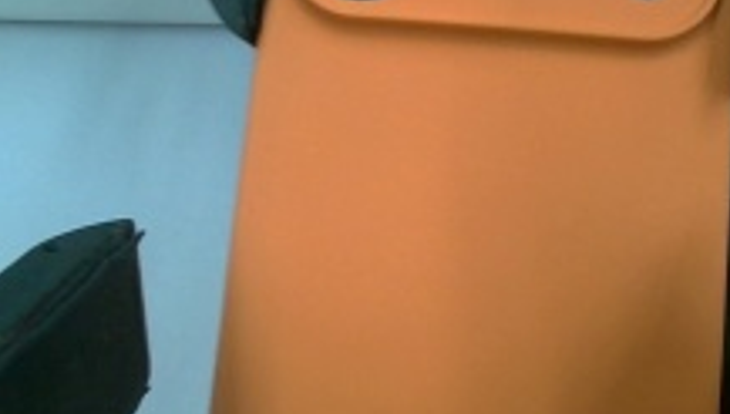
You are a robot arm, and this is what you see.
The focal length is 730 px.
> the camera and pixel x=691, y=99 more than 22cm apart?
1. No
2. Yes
1
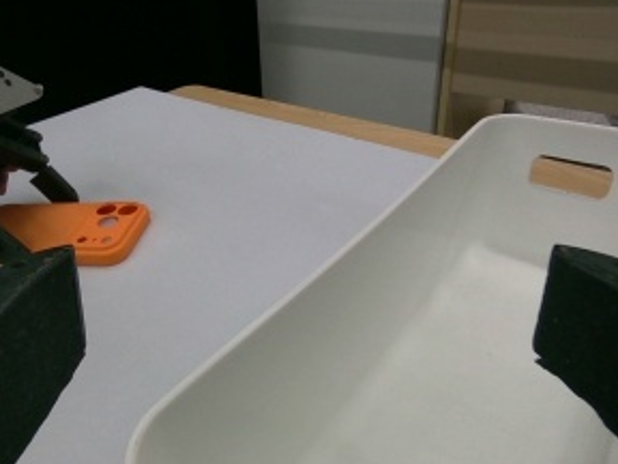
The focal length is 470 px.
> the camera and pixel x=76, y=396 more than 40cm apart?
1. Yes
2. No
2
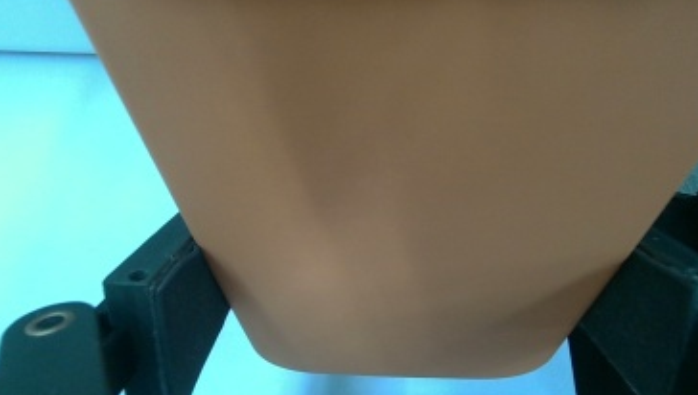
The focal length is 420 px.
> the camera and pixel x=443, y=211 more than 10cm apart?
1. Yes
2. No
2
